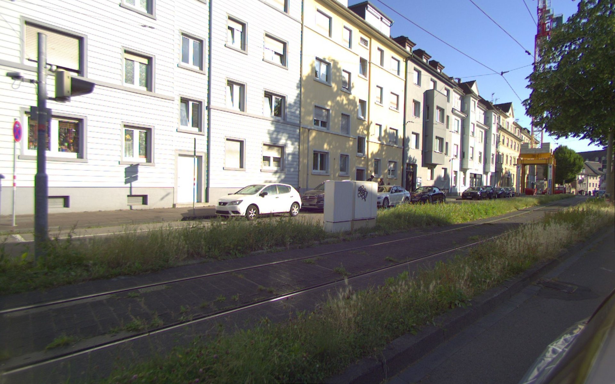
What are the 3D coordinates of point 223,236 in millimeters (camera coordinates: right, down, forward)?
(-1678, 970, 6675)

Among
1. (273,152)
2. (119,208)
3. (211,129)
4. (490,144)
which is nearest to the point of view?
(119,208)

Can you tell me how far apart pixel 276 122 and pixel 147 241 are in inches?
553

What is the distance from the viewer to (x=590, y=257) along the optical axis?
6.93 m

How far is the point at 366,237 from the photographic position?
8.85 metres

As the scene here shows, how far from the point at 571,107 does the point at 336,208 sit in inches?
820

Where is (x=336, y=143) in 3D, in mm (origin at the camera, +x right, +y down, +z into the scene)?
(2419, -3150, 23004)

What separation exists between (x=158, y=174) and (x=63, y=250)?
9670mm

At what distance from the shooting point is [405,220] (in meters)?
10.8

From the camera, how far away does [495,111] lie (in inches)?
2014

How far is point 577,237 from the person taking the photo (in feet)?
27.2

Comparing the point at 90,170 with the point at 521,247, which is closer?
the point at 521,247

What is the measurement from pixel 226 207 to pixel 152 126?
520 centimetres

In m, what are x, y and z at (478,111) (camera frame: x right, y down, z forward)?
(24.55, -10.31, 44.56)

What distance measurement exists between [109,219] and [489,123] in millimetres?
55887

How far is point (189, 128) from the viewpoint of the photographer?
15.2 meters

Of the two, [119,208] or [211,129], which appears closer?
[119,208]

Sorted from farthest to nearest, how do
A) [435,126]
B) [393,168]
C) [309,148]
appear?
[435,126], [393,168], [309,148]

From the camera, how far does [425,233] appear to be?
32.9ft

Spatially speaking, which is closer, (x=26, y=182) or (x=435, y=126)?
(x=26, y=182)

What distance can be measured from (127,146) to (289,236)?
375 inches

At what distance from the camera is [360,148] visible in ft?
89.0

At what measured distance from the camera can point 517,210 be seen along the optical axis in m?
20.0
